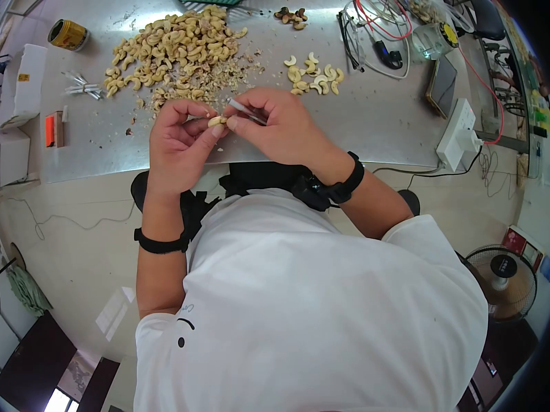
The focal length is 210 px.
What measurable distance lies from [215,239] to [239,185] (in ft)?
0.557

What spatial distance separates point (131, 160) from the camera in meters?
0.320

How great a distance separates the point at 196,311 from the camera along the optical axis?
0.686 feet

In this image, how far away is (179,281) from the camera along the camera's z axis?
292 millimetres

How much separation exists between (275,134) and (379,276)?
0.190 metres

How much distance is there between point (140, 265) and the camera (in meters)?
0.279

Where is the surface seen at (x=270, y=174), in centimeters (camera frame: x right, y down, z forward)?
(-0.9, -6.7, 45.0)

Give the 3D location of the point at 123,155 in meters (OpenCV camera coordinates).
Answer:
(-0.281, -0.095, 0.312)

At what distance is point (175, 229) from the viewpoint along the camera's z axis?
0.962 ft

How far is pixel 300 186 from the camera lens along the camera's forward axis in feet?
1.064

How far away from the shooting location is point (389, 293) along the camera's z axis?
0.168m

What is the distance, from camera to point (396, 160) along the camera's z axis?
372mm

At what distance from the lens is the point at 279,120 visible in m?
0.222

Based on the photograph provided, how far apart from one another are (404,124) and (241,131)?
334 mm

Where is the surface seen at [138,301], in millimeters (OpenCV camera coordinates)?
(-229, 169, 281)
